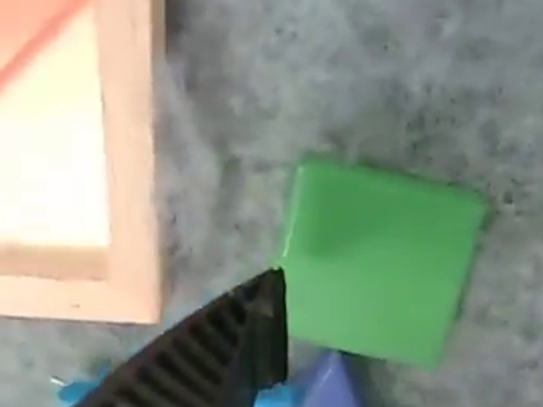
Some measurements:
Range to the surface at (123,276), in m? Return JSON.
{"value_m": 0.142}
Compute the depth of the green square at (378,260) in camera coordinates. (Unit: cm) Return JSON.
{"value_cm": 13.5}
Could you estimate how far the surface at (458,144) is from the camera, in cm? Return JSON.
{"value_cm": 13.3}
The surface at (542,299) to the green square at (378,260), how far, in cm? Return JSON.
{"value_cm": 3.6}
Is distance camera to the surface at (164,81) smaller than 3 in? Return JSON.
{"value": false}
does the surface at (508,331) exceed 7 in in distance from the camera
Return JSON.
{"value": false}
